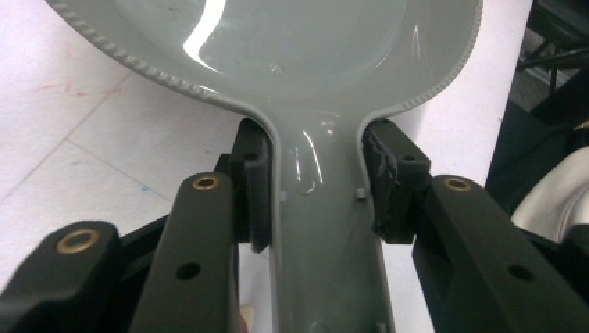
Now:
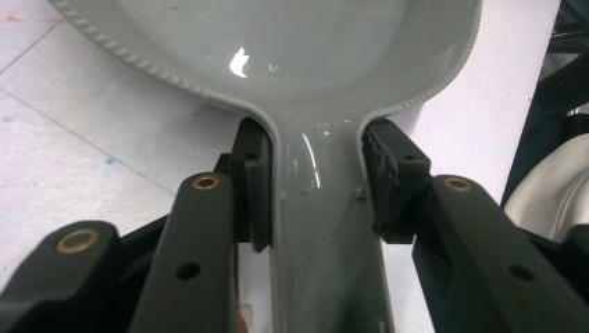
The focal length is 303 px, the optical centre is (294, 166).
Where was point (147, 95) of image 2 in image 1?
[171, 139]
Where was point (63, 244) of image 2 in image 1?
on the gripper
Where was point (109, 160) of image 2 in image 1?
[143, 189]
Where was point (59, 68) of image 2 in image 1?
[110, 125]
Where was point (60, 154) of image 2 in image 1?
[110, 186]
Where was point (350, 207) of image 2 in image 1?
moved
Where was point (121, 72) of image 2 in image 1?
[152, 124]
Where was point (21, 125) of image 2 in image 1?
[85, 167]
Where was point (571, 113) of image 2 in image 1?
[578, 127]
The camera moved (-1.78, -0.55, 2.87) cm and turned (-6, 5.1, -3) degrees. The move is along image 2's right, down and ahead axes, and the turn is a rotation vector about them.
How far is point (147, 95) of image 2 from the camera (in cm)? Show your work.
Same point in image 1: (171, 139)
Lens distortion: small
Corrected for the turn = (171, 139) rotated by (6, -5.1, 3) degrees = (138, 97)
Disparity in x = 138 - 147 = -9 px, too small to triangulate
Depth by eye ≈ 10.9 cm
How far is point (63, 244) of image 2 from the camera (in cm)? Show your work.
Same point in image 1: it moves with the camera, so can't triangulate
Depth by eye ≈ 5.7 cm
